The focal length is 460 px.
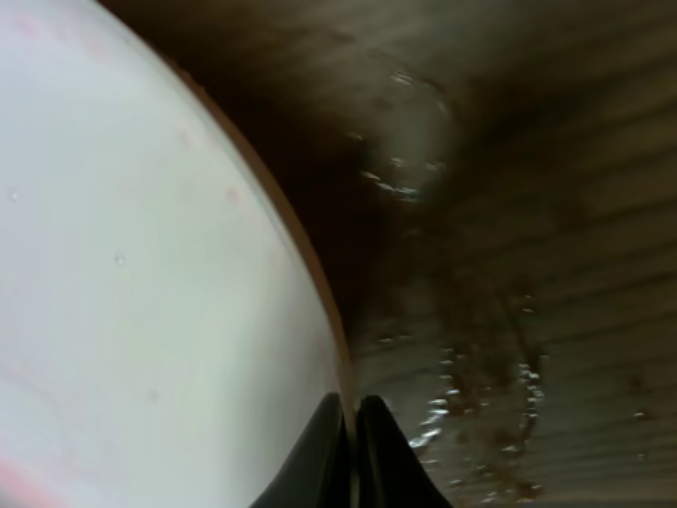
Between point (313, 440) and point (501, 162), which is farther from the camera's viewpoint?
point (501, 162)

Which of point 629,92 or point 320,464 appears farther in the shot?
point 629,92

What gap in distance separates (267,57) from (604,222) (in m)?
0.095

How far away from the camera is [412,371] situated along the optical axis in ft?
0.453

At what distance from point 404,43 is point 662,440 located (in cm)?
13.0

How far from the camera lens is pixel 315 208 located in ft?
0.422

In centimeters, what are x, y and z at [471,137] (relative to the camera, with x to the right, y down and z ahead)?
(3.3, -2.9, 11.3)

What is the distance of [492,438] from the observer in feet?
0.456

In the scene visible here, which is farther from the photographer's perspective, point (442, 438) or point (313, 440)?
point (442, 438)

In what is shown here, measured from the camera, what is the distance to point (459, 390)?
13.6 cm

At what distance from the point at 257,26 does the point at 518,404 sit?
127 millimetres

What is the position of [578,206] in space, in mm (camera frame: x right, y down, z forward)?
(60, -12, 112)

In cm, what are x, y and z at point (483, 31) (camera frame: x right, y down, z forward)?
(3.4, -5.2, 10.4)

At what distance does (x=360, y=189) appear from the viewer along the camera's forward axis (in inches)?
4.88

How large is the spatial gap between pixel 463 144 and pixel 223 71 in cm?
6.6

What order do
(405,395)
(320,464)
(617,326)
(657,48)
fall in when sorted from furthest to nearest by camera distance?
(405,395) > (617,326) > (657,48) > (320,464)

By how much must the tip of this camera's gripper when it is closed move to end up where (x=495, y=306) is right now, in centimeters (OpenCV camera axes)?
(4.1, -2.0, 3.1)

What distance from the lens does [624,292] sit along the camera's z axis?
11.6 cm

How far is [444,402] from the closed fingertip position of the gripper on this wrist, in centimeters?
5.4

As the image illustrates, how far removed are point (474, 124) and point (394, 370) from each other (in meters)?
0.075

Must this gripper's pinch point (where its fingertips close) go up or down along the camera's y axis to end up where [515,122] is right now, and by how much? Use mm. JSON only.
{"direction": "up", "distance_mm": 66}

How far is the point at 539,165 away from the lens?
11.1 centimetres

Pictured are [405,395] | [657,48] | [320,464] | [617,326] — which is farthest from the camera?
[405,395]

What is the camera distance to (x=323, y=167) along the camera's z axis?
0.407 feet

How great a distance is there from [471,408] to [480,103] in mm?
88

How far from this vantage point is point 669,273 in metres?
0.112

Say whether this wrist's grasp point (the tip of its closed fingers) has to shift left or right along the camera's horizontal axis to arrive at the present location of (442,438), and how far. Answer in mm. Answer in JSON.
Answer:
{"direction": "right", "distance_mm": 30}
